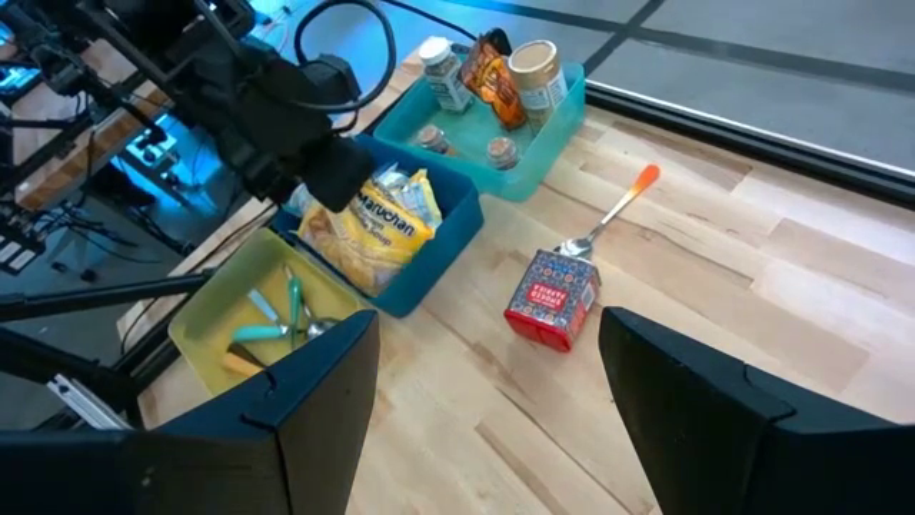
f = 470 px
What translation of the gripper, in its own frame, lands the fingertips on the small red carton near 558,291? 87 mm to the right, 134 mm down and 309 mm forward
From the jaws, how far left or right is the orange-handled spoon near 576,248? 120 mm to the right
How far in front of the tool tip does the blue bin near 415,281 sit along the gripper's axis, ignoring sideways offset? 390 mm
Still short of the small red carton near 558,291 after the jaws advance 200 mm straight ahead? yes
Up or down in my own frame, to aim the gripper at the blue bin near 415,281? down
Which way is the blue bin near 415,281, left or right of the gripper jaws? left
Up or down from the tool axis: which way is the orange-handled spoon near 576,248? down
